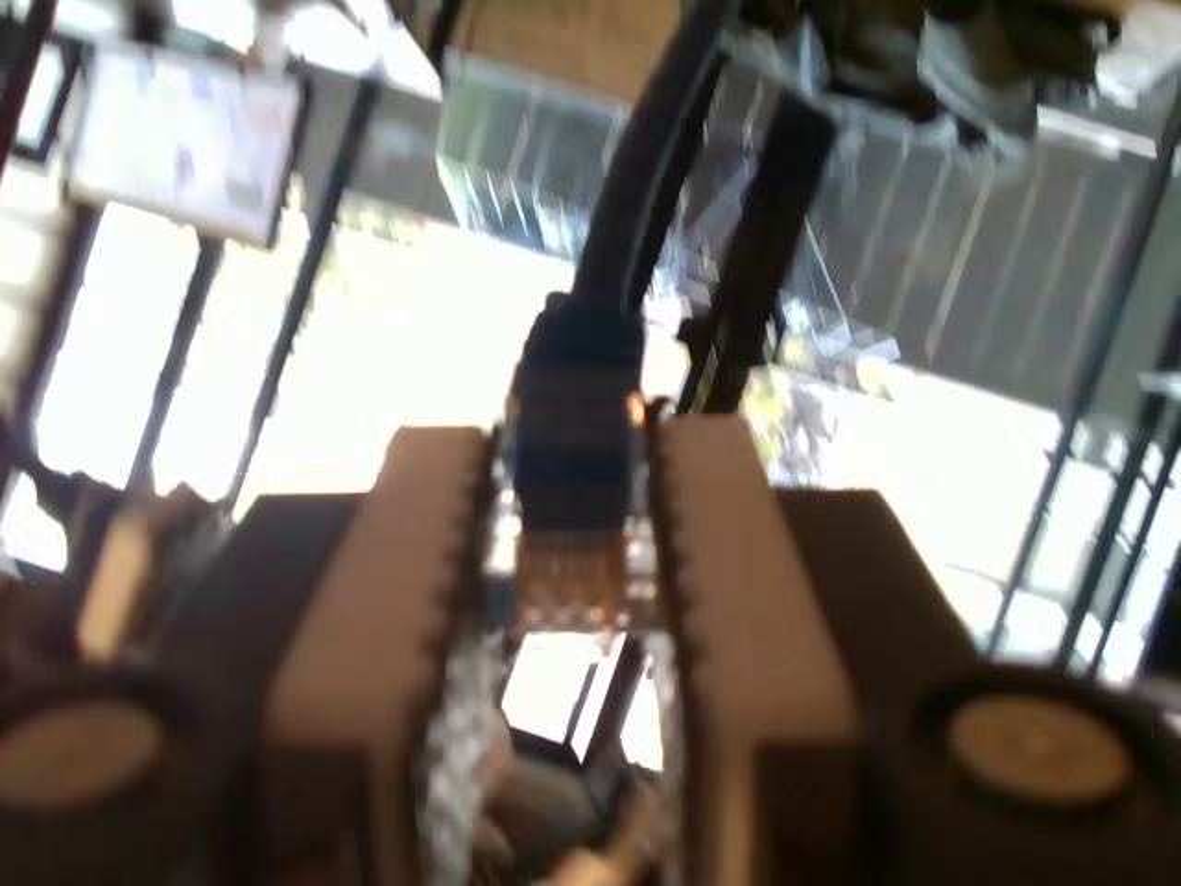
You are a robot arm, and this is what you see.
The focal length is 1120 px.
From this vantage point, how far off is the monitor near (187, 139)? Give it in feet. A rough figure will do. Answer in JSON.
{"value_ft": 6}
Is the monitor near (187, 139)'s width bigger than 0.63 ft? Answer in JSON.
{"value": true}
